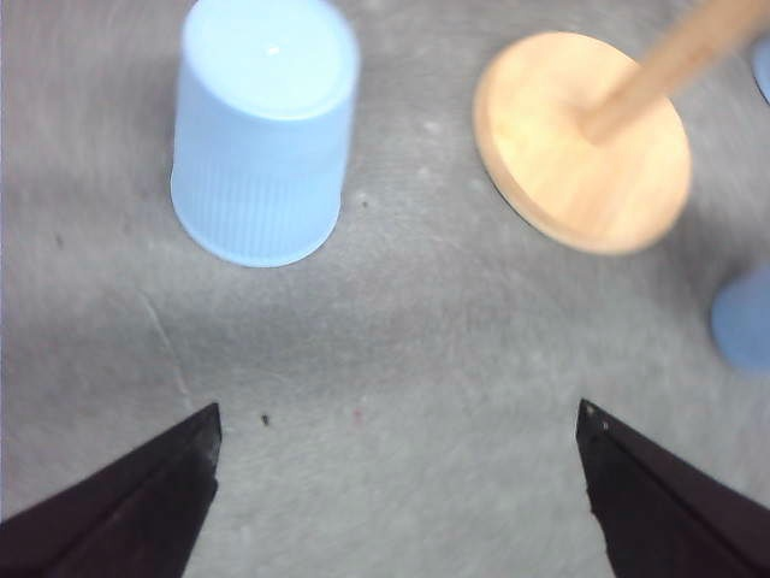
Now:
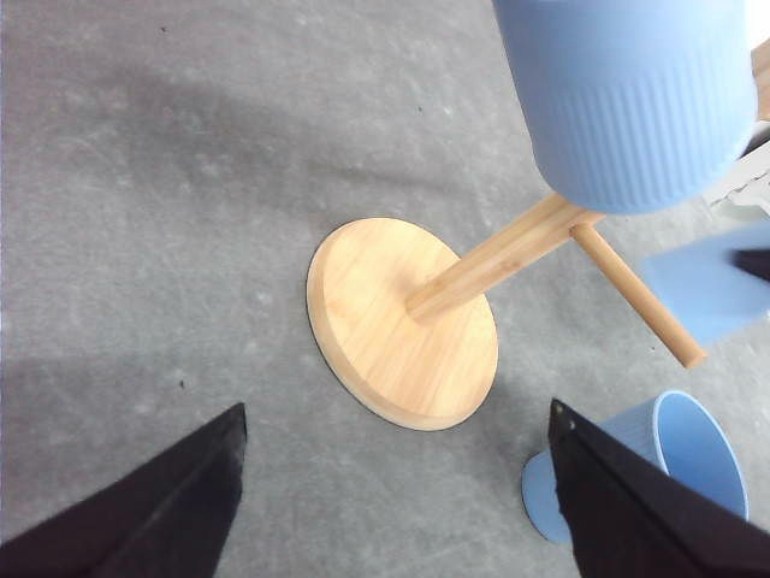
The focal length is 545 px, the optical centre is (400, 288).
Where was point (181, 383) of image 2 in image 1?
[364, 204]
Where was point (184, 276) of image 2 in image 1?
[359, 109]
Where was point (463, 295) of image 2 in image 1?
[645, 104]
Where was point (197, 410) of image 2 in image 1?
[379, 226]
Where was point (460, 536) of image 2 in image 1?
[635, 353]
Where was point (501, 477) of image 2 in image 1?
[686, 303]
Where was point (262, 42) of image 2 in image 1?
out of view
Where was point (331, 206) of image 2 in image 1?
[497, 28]
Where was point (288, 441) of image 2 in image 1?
[460, 257]
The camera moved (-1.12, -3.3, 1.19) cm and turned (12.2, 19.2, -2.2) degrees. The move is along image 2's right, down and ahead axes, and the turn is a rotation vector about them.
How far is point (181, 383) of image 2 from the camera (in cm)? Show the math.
Same point in image 1: (364, 204)
Lens distortion: small
Without the rotation = (364, 204) rotated by (-12.2, -19.2, 2.2) degrees = (171, 315)
Disparity in y = 315 - 383 = -68 px
Pixels from centre = 315 - 288 = 27 px
Depth = (focal length * move down - pixels from centre * move ahead) / disparity = (545 * (-3.3) - 27 * 1.19) / (-68) = (-1798.5 - 32.13) / (-68) = -1830.63 / (-68) = 26.9 cm
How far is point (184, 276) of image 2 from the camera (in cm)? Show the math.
Same point in image 1: (359, 109)
Lens distortion: small
Without the rotation = (359, 109) rotated by (-12.2, -19.2, 2.2) degrees = (174, 217)
Disparity in y = 217 - 276 = -59 px
Pixels from centre = 217 - 288 = -71 px
Depth = (focal length * move down - pixels from centre * move ahead) / disparity = (545 * (-3.3) - (-71) * 1.19) / (-59) = (-1798.5 - (-84.49)) / (-59) = -1714.01 / (-59) = 29.1 cm
